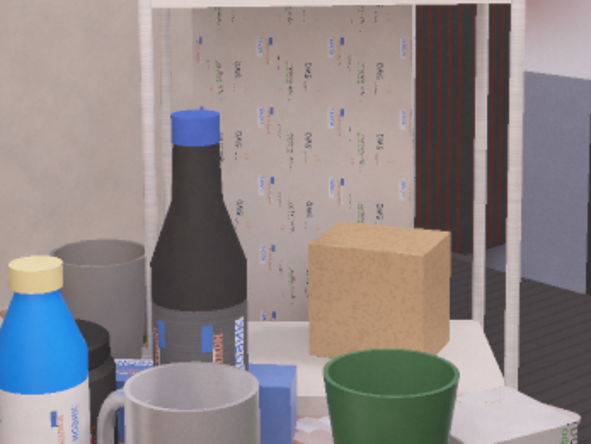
Of the surface at <74, 125> and the surface at <382, 58>, nearest the camera position is the surface at <382, 58>.
From the viewpoint of this photo, the surface at <353, 426> is 82.9 cm away.
The surface at <382, 58> and the surface at <562, 373> are 27.8 cm apart.
The depth of the surface at <220, 12> is 113.4 cm.
From where the picture was taken, the surface at <203, 327> is about 86.9 cm away.
